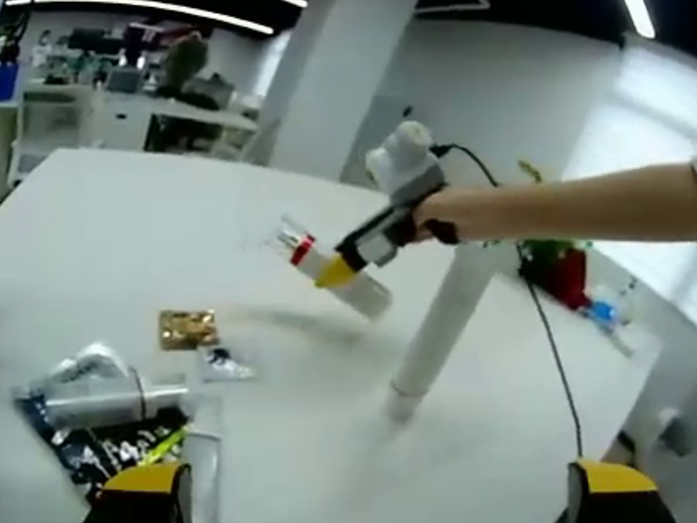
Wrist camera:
- How far back from the lens is the point at column 228, row 342, in inches?
= 14.1
- How far back from the lens is the point at column 458, row 175, in inches?
= 117.9
- How far back from the lens is the point at column 175, row 82, in inches?
= 131.8
- How far back from the lens is the point at column 662, row 262, in inches?
= 65.4
